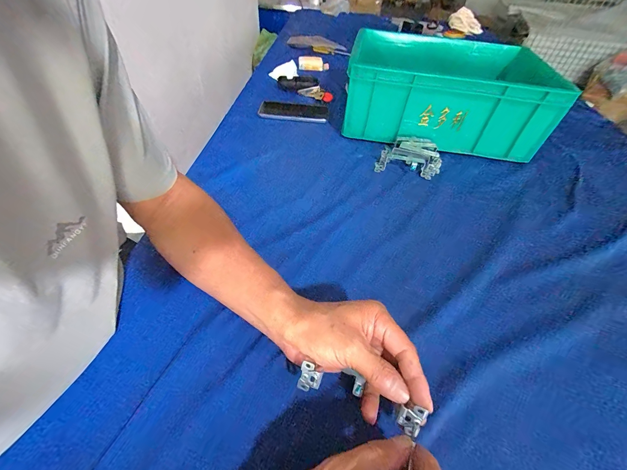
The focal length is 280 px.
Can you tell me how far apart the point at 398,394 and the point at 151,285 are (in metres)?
0.31

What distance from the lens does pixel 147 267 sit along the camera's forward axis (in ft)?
1.17

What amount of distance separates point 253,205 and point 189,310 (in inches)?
14.55

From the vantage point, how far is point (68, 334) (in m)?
0.25

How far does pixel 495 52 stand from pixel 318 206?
0.57 metres

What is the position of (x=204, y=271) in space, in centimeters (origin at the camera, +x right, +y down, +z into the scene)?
(-12.1, 4.0, 31.5)

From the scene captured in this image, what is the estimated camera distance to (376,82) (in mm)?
528

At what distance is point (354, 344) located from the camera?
0.762ft

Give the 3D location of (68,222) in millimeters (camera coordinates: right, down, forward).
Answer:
(-208, -10, 238)

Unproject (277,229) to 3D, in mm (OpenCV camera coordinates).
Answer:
(-85, -13, 664)

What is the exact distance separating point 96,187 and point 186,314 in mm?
176

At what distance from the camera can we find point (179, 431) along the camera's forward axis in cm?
28.0

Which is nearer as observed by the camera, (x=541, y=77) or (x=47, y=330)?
(x=47, y=330)

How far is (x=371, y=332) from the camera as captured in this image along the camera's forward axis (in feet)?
0.82

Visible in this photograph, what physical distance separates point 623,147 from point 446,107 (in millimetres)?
495

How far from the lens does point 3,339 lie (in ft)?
0.66

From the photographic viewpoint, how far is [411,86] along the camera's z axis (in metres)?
0.52

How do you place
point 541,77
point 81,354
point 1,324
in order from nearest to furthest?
point 1,324 < point 81,354 < point 541,77

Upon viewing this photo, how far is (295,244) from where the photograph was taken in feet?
2.15

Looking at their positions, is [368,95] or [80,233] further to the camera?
[368,95]

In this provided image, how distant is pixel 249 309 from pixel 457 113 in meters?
0.53

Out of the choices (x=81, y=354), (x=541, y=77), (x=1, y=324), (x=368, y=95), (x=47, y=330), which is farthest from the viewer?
(x=541, y=77)

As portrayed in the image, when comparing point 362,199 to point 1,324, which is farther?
point 362,199
